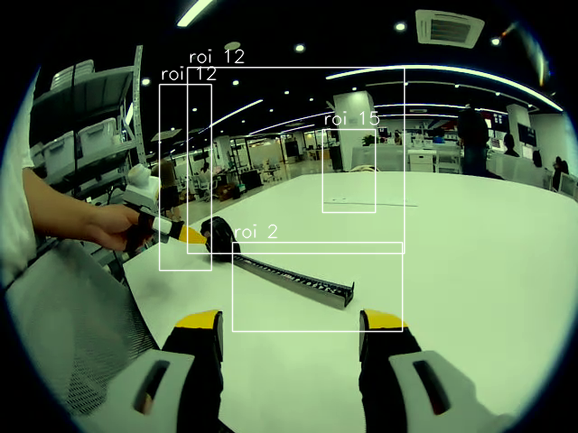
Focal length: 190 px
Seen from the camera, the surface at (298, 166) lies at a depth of 5302 millimetres.
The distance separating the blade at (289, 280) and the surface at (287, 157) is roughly 5496 millimetres.
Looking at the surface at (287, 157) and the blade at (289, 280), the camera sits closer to the blade at (289, 280).
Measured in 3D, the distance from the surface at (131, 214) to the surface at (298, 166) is 5329 millimetres.
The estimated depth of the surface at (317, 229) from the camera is 438 millimetres.
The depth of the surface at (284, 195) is 826 millimetres.
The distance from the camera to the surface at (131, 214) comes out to 240 millimetres.
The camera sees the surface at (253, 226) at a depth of 535 millimetres.
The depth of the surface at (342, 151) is 5112 millimetres.
